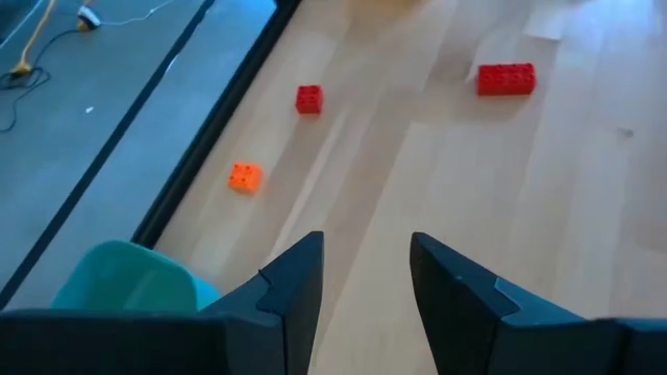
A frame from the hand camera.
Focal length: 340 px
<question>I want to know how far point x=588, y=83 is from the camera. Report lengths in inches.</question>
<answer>15.9 inches.</answer>
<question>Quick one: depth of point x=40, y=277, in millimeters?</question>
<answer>Close to 1466 millimeters.</answer>
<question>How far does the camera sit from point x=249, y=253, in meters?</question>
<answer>It's about 0.397 meters away.</answer>
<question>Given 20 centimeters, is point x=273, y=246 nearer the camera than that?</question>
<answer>nope</answer>
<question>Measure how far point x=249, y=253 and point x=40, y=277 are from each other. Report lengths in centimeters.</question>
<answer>roughly 163.5 centimeters</answer>
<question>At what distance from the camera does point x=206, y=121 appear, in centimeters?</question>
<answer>Roughly 46.8 centimeters.</answer>
